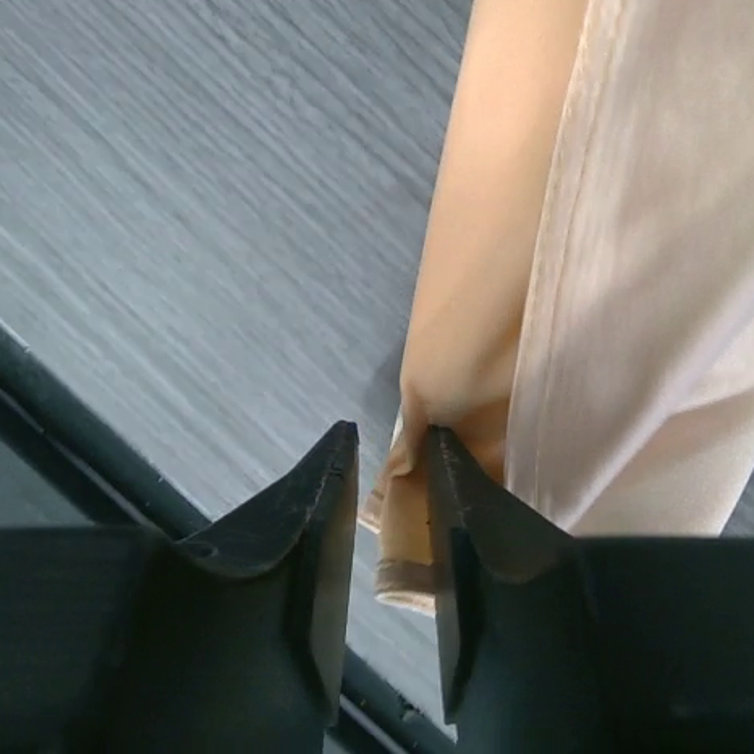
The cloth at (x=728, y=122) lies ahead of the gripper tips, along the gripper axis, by 1.7 cm.
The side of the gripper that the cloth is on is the right.
